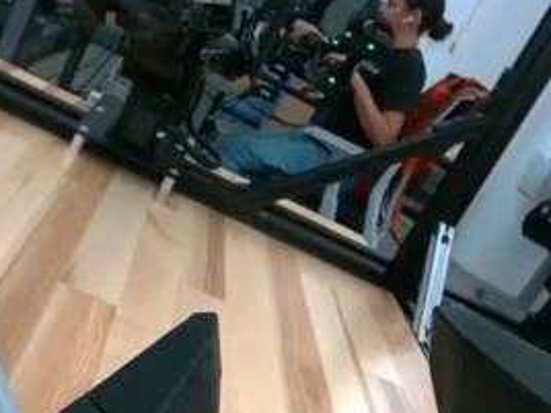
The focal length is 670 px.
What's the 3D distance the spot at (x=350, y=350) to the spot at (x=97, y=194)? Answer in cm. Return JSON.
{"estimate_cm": 28.3}
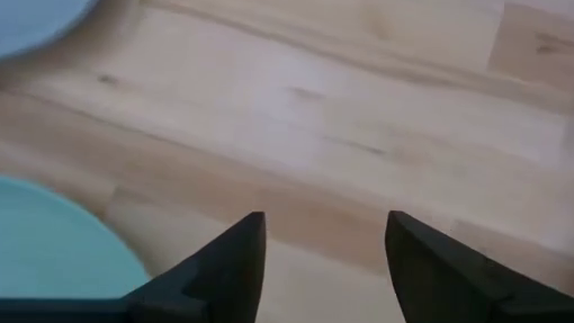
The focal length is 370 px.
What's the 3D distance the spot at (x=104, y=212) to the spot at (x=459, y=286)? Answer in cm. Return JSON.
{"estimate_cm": 21.0}
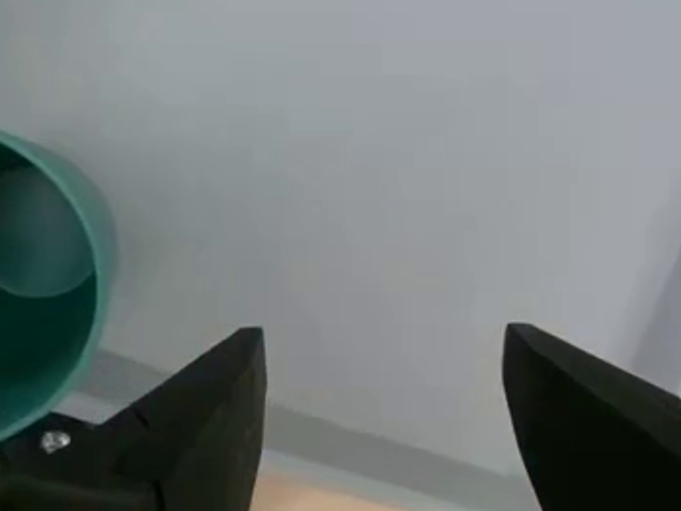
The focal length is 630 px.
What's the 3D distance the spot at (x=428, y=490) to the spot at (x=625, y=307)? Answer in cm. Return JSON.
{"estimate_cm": 12.5}
